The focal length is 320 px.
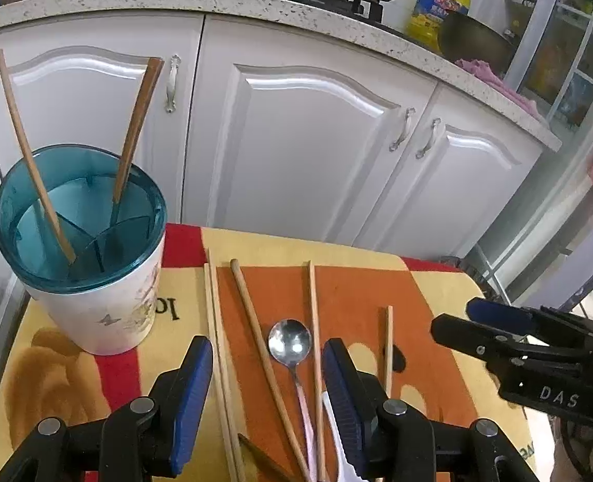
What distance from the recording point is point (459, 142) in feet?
2.122

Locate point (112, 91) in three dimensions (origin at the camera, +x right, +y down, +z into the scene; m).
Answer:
(-0.311, -0.271, 0.448)

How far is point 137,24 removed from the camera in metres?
0.375

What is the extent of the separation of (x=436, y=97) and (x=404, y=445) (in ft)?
2.161

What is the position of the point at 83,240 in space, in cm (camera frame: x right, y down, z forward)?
(-16.5, -0.4, 21.0)

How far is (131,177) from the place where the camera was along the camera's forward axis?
0.213 metres

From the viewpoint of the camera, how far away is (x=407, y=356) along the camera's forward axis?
31.7 centimetres

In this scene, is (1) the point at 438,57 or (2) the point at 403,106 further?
(2) the point at 403,106

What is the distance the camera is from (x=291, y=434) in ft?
0.727

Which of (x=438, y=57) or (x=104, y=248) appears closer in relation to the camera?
(x=104, y=248)

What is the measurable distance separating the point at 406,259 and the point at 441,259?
60.2 cm

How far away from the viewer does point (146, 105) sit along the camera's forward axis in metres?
0.190

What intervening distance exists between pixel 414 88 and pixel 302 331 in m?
0.514

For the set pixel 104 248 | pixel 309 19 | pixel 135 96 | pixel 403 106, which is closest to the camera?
pixel 104 248

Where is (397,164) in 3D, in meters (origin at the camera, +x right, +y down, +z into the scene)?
(0.227, -0.171, 0.677)

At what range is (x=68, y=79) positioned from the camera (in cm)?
40.3

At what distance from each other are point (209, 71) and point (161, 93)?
9.1 centimetres

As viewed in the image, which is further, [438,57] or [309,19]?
[438,57]

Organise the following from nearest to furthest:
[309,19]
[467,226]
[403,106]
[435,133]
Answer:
[309,19] < [403,106] < [435,133] < [467,226]

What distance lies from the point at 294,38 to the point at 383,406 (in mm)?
533

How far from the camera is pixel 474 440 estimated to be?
0.203ft

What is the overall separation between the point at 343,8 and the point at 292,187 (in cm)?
46.8

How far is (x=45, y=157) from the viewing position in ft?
0.577
